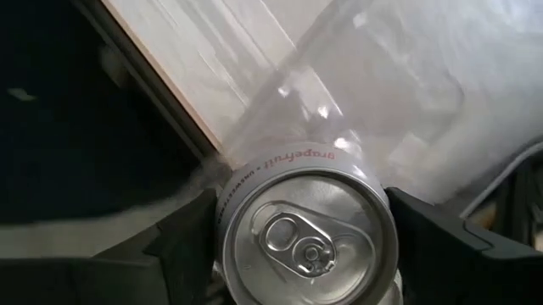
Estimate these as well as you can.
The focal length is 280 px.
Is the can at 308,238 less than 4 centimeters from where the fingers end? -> yes
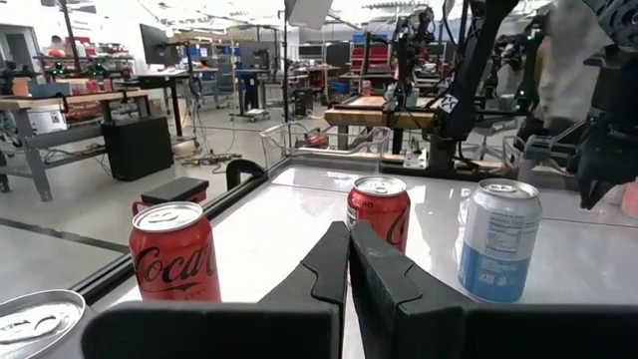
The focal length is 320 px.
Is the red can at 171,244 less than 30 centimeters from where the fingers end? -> yes
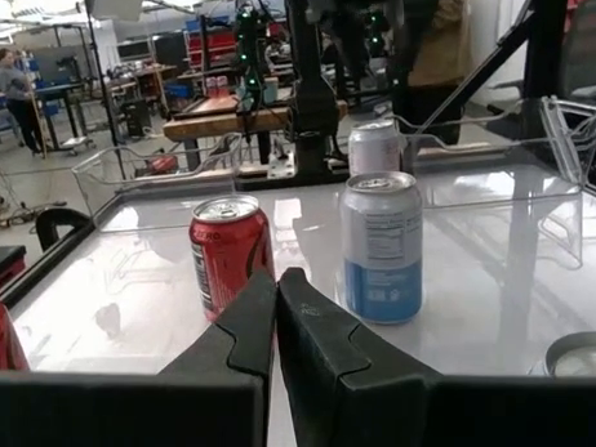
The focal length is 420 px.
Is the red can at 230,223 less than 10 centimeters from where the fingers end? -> no
